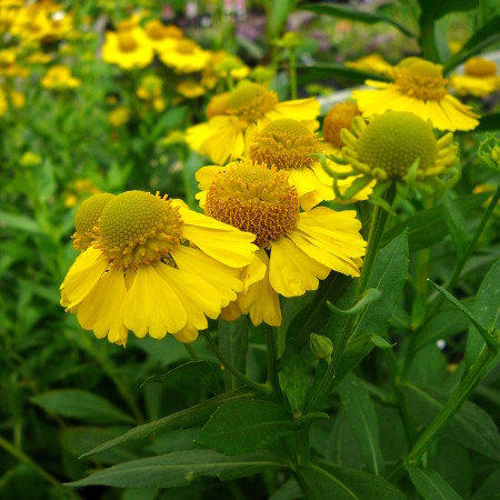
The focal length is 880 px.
- distance from camera to the slender stem at (x=359, y=290) (inches): 7.3
- depth to the yellow disc floret at (x=255, y=201) (inches): 7.7
- the spot at (x=262, y=250) ↔ the flower head at (x=152, y=267) distance (inches): 1.0
- depth reading for the flower head at (x=152, y=267) (inches): 7.6
- distance camera to the green leaf at (x=179, y=470) (inches): 8.7
